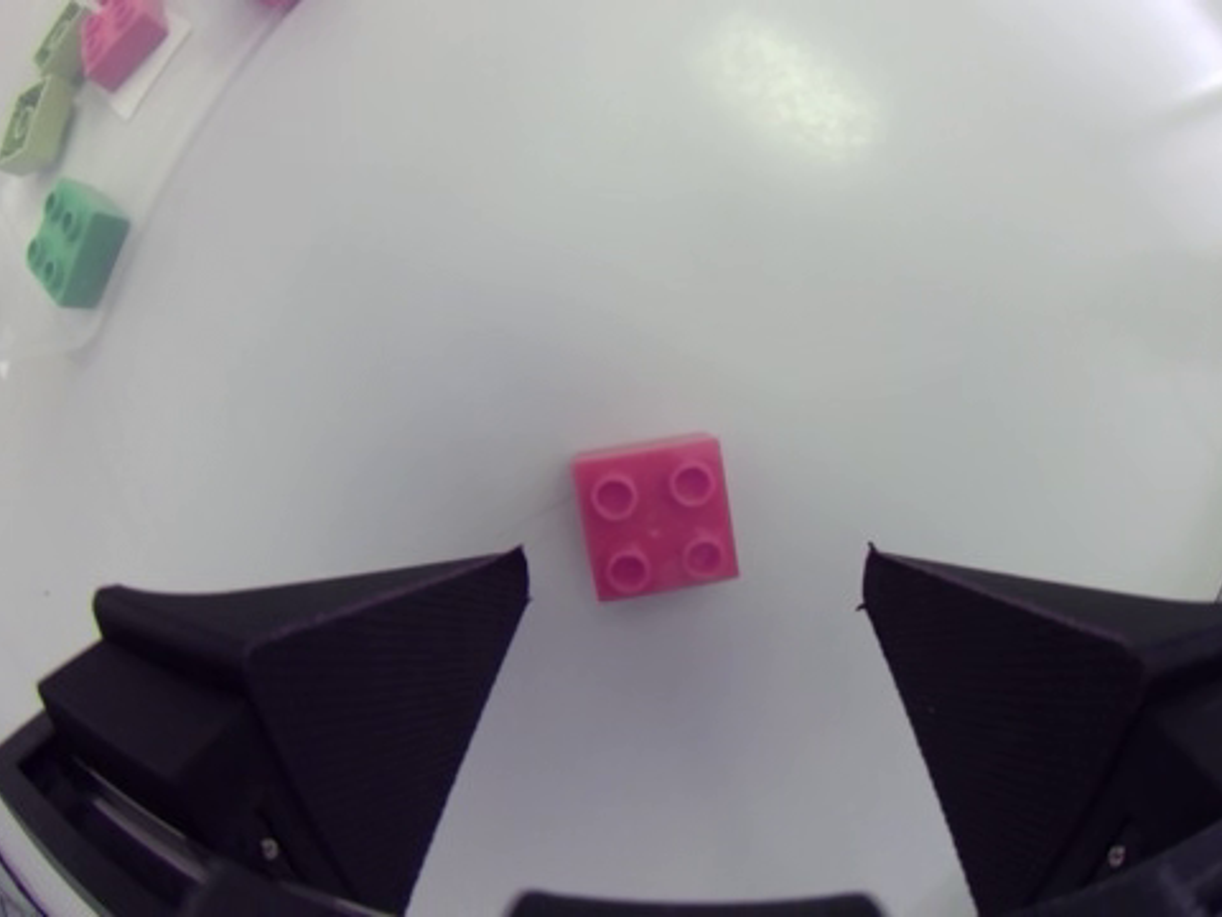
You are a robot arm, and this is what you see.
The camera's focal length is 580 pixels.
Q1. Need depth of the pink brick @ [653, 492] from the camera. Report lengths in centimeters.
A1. The camera is 11.9 cm from the pink brick @ [653, 492].

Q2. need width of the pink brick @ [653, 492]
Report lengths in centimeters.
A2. I'd estimate 3.1 cm.

